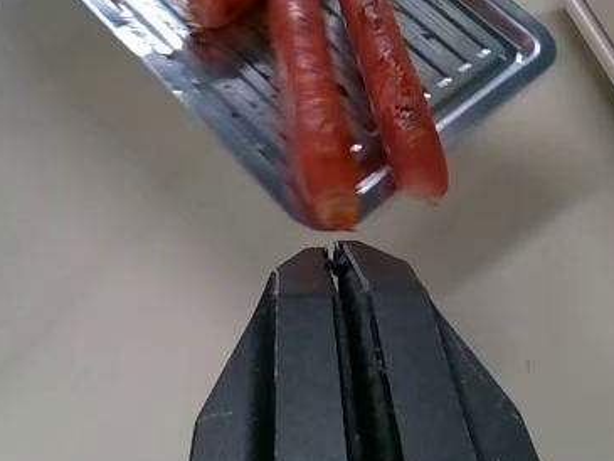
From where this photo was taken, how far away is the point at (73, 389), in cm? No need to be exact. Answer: The point at (73, 389) sits about 19 centimetres away.
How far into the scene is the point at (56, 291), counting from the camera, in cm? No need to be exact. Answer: I'd estimate 21 centimetres.
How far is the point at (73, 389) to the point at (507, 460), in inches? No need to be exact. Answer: Around 6 inches.
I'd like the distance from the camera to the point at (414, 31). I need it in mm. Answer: 246 millimetres from the camera.
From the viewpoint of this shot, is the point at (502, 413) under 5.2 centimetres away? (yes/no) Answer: No
